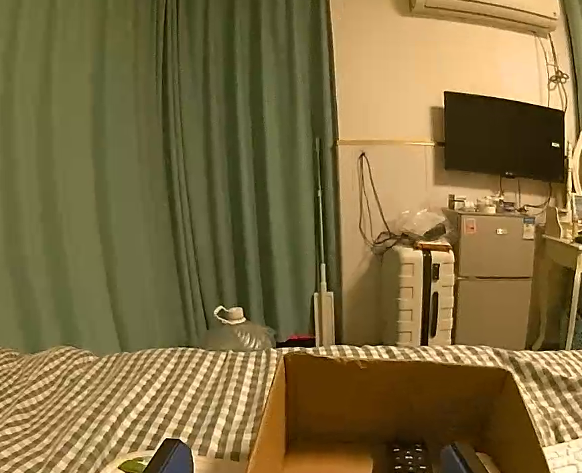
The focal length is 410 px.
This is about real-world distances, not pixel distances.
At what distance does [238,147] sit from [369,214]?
2.644 feet

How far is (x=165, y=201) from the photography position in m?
2.260

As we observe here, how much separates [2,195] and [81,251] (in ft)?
1.391

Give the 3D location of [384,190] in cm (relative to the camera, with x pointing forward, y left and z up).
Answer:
(218.9, -49.3, 25.9)

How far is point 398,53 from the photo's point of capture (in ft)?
6.928

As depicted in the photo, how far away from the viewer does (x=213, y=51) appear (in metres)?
2.236

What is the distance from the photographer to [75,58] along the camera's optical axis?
133.5 centimetres

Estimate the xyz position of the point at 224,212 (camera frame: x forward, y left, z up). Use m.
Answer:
(2.332, 0.374, 0.146)

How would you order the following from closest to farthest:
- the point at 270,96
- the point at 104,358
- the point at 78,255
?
1. the point at 104,358
2. the point at 78,255
3. the point at 270,96

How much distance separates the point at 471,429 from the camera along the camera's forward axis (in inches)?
14.17

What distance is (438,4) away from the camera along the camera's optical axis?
1943 mm

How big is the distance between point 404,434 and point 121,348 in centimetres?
148.7

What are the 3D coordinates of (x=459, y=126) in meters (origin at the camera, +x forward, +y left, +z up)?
(2.043, -0.878, 0.633)

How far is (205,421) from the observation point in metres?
0.431

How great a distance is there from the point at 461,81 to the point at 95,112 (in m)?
1.833

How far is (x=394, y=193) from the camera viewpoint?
2.182 m

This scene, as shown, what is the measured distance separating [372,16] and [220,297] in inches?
73.66

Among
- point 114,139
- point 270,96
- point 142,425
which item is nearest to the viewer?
point 142,425

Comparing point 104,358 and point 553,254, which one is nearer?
point 104,358

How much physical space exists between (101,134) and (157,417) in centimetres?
144.9

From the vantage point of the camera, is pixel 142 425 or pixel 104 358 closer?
pixel 142 425

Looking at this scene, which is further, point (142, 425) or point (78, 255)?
point (78, 255)

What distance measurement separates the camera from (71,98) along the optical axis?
4.367 feet
